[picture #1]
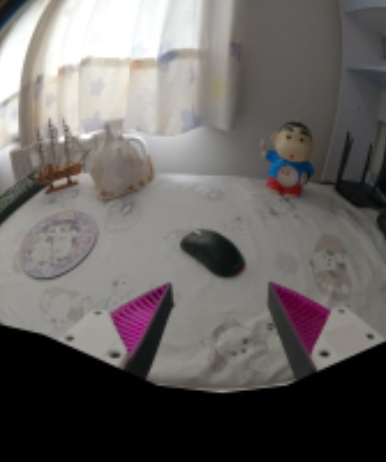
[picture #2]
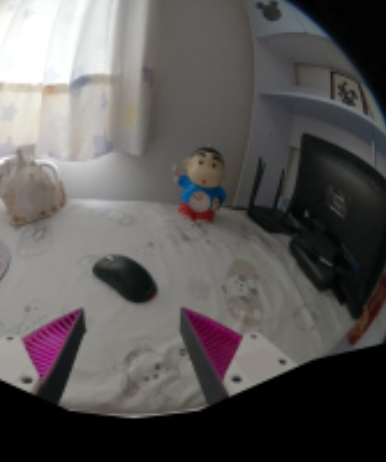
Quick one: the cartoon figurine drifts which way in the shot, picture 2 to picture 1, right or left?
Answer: Right.
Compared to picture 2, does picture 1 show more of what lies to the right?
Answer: No.
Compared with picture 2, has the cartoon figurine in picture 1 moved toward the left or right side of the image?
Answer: Right.
